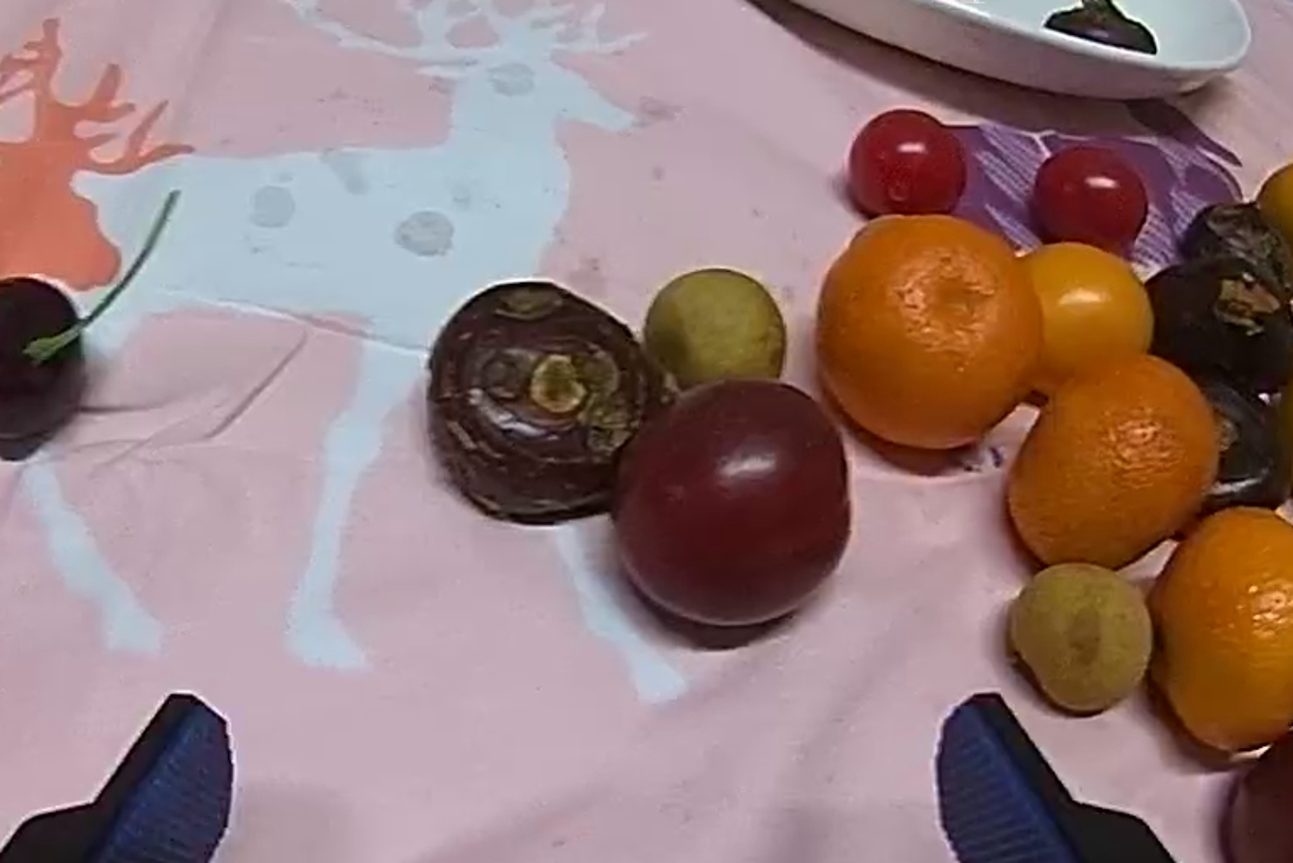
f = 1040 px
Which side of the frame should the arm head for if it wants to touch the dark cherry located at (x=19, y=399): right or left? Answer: left
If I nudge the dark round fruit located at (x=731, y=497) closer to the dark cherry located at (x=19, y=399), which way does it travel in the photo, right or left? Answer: left
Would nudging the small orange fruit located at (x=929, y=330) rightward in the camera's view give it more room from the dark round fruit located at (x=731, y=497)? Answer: yes
